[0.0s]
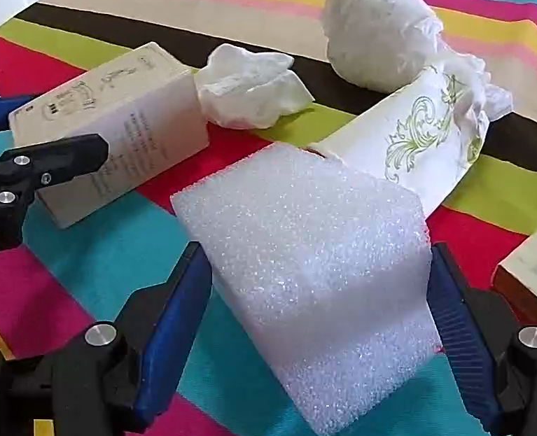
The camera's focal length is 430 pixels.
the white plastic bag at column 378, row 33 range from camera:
8.7in
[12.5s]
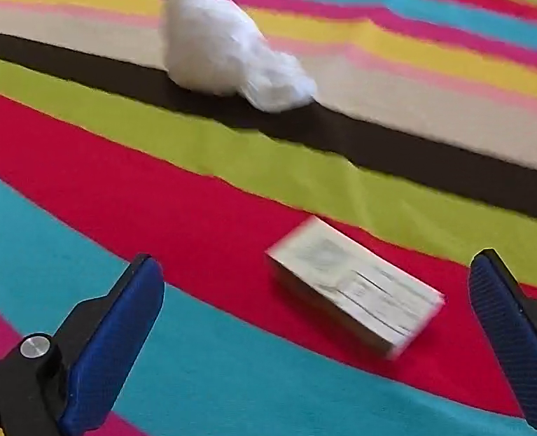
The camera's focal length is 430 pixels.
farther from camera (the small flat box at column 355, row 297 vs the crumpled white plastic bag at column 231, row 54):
the crumpled white plastic bag
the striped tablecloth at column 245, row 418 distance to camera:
6.0in
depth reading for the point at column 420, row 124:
10.1in
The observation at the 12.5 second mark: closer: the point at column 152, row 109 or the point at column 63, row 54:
the point at column 152, row 109
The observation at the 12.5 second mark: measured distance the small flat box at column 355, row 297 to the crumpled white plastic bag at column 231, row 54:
6.9in
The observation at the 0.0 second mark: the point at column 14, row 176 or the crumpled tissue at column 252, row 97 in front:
the point at column 14, row 176
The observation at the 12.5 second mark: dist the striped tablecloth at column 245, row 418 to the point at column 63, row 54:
14.2in
